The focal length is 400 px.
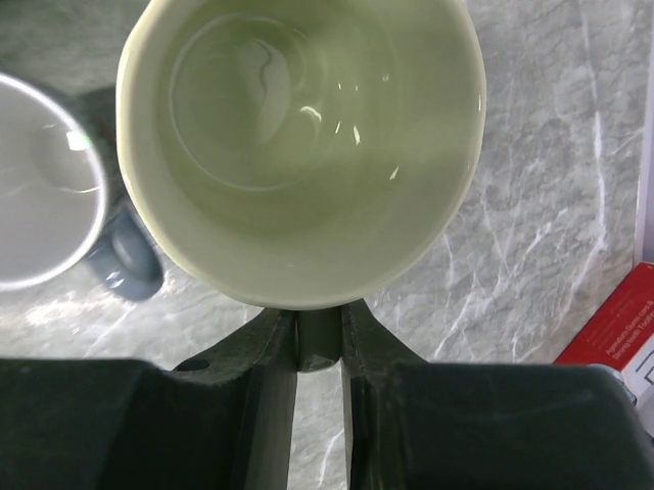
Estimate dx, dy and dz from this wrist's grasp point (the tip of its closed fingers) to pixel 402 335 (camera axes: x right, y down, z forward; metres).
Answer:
(0.052, 0.046, 0.130)

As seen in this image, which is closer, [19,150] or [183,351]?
[19,150]

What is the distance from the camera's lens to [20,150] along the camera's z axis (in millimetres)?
194

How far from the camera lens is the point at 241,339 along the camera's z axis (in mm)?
92

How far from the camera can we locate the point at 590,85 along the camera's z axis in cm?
25.7

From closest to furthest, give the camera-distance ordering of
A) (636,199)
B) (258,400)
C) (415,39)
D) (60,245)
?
(258,400) < (415,39) < (60,245) < (636,199)

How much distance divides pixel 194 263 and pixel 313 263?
0.03 meters

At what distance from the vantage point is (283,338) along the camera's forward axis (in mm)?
94

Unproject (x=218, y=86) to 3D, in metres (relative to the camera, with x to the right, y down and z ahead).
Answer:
(-0.042, -0.057, 0.145)

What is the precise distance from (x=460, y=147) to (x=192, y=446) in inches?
3.36

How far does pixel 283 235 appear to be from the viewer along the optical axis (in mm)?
122

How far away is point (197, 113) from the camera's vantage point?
143 millimetres

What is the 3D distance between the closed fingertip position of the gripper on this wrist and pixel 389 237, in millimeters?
49

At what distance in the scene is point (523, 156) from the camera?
0.856 ft

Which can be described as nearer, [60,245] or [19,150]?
[60,245]

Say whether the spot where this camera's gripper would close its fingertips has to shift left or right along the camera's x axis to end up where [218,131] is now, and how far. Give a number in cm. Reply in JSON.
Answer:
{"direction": "left", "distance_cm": 3.8}

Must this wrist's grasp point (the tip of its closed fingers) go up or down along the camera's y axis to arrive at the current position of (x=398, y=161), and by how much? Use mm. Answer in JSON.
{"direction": "up", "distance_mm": 42}

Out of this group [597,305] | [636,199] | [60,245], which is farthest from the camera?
[597,305]

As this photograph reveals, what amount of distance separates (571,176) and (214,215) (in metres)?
0.26

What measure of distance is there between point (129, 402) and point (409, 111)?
0.10 metres

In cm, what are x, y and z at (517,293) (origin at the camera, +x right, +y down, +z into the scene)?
(13.4, 3.7, 29.2)

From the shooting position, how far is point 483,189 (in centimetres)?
26.1

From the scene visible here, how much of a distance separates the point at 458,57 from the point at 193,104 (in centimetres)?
9.2

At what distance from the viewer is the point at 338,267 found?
0.357 feet

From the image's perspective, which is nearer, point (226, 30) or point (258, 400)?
point (258, 400)

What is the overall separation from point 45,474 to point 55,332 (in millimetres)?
240

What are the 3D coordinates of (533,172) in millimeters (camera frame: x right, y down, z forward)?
(133, -47, 266)
